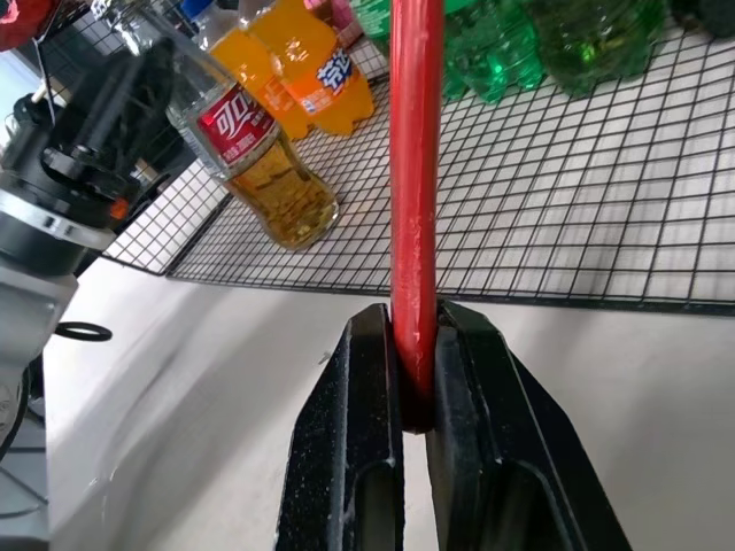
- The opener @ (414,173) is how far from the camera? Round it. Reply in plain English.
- The depth of the opener @ (414,173) is 3 inches.
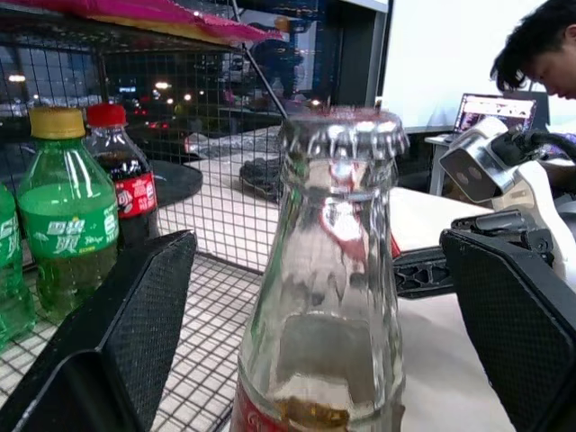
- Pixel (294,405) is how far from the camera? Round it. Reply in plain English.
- The depth of pixel (294,405) is 4 inches.
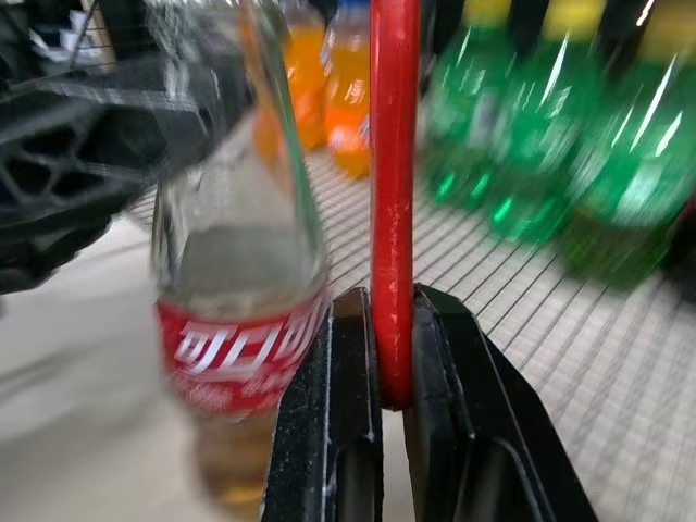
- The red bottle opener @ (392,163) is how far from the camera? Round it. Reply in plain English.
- The depth of the red bottle opener @ (392,163) is 3 inches.
